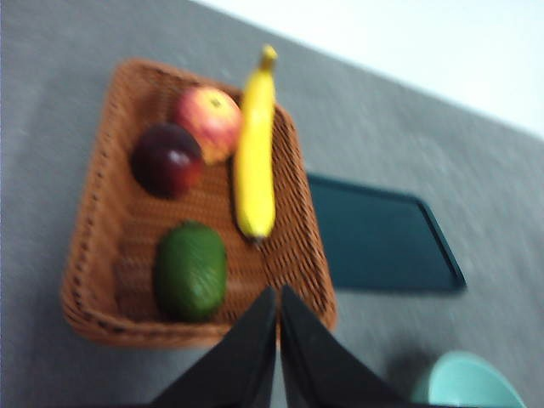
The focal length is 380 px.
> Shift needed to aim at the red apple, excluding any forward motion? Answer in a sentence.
In the wrist camera view, aligning the jaws with the red apple takes a move of 67 millimetres to the left and 17 millimetres up.
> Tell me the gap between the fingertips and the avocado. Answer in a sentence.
The separation between the fingertips and the avocado measures 165 millimetres.
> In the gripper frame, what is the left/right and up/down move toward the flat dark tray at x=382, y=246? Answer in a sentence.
To center the flat dark tray at x=382, y=246 on the tool axis, the gripper moves 129 millimetres to the right and 147 millimetres down.
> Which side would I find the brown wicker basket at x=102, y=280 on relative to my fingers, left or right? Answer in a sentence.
The side of the gripper that the brown wicker basket is on is the left.
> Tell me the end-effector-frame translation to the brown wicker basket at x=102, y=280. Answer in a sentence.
The fingertips will meet the brown wicker basket at x=102, y=280 after a gripper-frame move of 124 millimetres to the left, 74 millimetres down and 131 millimetres forward.
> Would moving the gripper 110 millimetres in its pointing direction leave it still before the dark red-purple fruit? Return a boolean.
true
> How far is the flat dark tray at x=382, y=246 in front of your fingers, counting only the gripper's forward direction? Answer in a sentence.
For the fingertips to be even with the flat dark tray, the arm must advance 328 millimetres.
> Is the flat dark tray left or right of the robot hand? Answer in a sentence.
To grasp the flat dark tray, the jaws have to slide right.
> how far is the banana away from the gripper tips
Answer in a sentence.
The banana lies roughly 275 millimetres from the fingertips.
